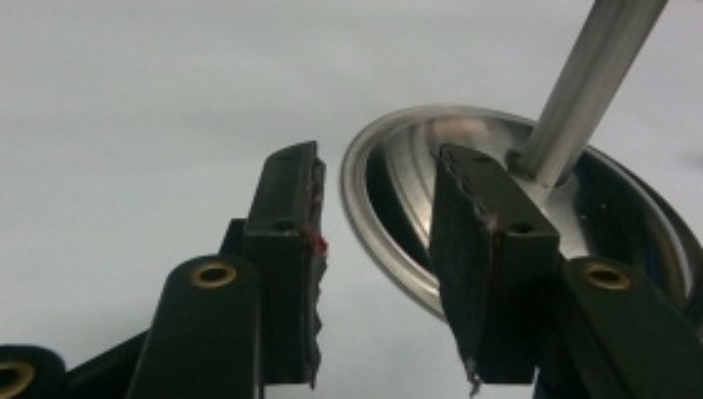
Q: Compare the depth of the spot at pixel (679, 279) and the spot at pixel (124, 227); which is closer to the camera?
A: Closer: the spot at pixel (124, 227)
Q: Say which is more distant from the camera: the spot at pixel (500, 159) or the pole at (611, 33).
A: The spot at pixel (500, 159) is the farther one.
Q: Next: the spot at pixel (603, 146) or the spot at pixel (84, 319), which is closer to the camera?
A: The spot at pixel (84, 319) sits closer.
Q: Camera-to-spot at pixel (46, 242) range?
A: About 16.6 cm from the camera.
